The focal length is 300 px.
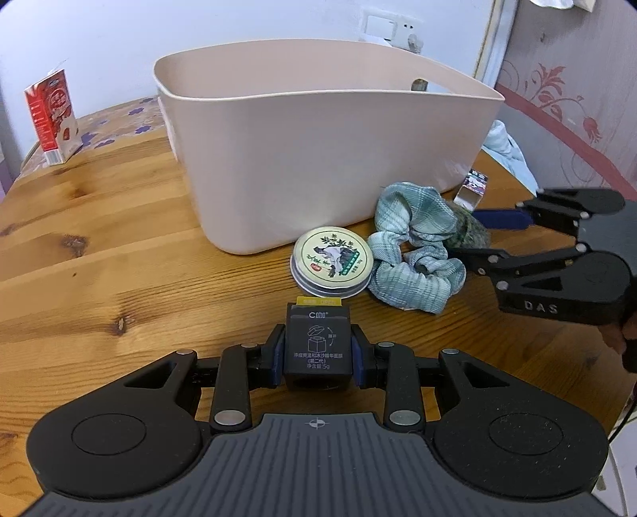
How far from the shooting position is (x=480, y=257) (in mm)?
182

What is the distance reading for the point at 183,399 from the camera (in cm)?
7.2

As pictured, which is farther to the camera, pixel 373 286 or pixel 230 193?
pixel 373 286

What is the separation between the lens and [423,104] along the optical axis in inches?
6.12

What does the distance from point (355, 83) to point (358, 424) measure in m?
0.38

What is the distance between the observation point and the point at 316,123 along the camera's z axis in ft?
0.44

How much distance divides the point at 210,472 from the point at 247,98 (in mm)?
129

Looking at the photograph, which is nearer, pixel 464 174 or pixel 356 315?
pixel 356 315

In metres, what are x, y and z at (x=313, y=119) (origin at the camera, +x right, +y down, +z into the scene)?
(-0.002, -0.068, 0.131)

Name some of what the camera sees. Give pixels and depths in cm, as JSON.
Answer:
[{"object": "round tin", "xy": [332, 261], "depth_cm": 18.8}, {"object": "small black box", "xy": [317, 344], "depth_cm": 13.0}, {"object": "green scrunchie", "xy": [414, 254], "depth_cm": 19.2}, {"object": "wooden table", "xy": [99, 247], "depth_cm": 20.1}, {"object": "beige storage bin", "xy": [327, 158], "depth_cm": 15.7}]

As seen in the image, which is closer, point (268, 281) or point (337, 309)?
point (337, 309)

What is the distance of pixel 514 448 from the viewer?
0.139ft

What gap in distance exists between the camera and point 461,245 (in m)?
0.20

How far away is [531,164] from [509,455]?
2.727 feet

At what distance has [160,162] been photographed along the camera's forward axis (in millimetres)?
285

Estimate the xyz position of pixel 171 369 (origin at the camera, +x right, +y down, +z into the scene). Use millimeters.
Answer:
(-48, 36, 85)

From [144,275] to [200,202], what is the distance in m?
0.07

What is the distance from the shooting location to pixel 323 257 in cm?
18.9
